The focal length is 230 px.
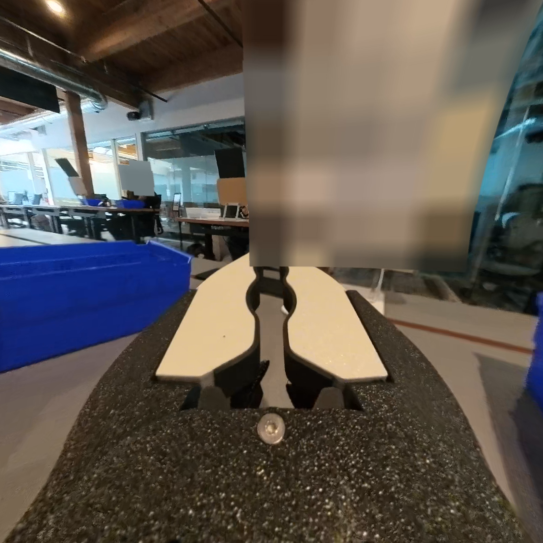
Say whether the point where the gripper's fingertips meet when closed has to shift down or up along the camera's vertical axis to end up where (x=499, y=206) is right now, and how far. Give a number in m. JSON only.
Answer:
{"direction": "up", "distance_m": 0.827}

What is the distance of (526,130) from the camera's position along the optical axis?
2.87 m

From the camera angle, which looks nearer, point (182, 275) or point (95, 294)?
point (95, 294)

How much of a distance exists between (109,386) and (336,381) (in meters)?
0.06

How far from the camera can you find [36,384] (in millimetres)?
226

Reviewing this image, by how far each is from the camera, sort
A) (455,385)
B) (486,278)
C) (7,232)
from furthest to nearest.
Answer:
1. (486,278)
2. (7,232)
3. (455,385)

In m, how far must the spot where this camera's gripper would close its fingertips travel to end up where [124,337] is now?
0.28

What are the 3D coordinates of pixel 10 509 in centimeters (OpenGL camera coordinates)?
(-15.5, -14.1, -13.5)

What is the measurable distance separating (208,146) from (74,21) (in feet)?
7.74

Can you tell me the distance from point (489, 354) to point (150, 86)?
6.50 metres

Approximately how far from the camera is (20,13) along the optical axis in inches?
126.11

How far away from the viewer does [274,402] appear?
217 millimetres

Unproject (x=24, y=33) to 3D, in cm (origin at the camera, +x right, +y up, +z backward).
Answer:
(-359.5, 345.9, -331.5)

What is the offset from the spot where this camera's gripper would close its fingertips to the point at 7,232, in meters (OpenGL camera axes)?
(-1.367, 0.194, -1.038)

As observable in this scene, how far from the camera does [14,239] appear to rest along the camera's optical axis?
97.2 centimetres

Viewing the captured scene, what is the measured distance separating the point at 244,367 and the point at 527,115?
4.63m

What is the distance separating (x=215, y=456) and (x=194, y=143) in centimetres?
568.8

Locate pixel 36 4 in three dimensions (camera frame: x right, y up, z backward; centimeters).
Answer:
(-319.3, 361.9, -309.3)

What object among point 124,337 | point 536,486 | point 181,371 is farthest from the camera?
point 124,337

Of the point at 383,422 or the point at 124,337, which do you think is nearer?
the point at 383,422

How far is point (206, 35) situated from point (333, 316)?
5210 millimetres

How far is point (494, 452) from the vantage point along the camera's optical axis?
7.07 inches

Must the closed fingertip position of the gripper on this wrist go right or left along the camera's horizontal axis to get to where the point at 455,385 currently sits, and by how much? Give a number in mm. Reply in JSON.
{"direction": "right", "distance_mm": 201}

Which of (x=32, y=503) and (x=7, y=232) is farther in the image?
(x=7, y=232)

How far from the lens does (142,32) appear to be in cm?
304.6

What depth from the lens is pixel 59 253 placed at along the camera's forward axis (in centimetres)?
39.1

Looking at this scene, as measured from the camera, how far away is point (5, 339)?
22.8 cm
